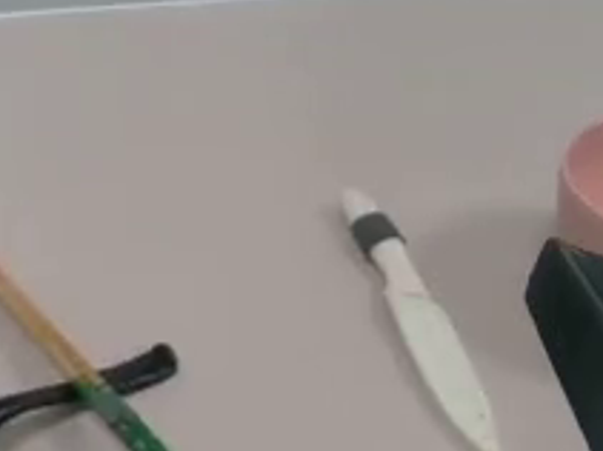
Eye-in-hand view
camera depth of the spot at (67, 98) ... 25.1 inches
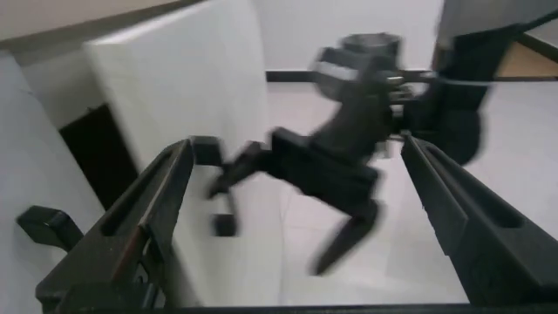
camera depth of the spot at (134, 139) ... 6.7 inches
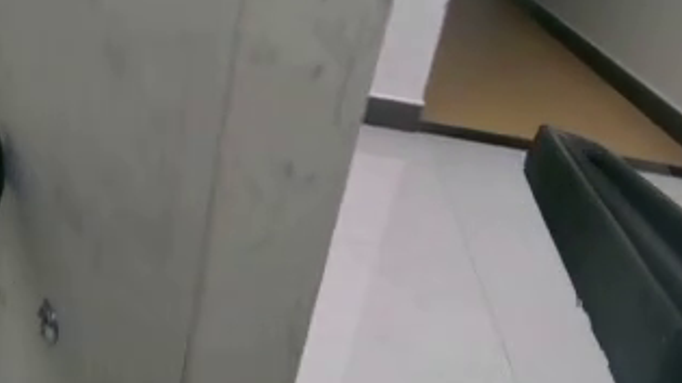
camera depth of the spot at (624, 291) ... 4.1 inches
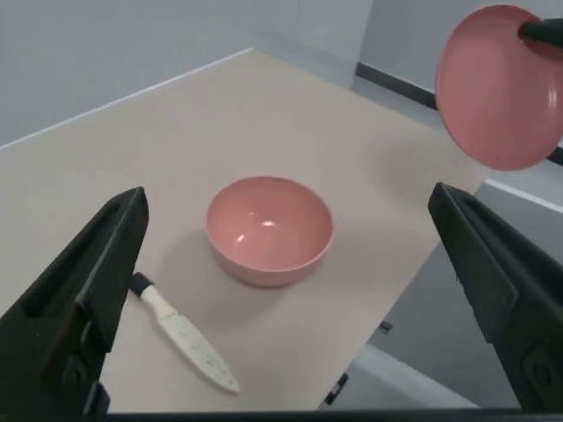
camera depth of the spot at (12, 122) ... 21.4 inches
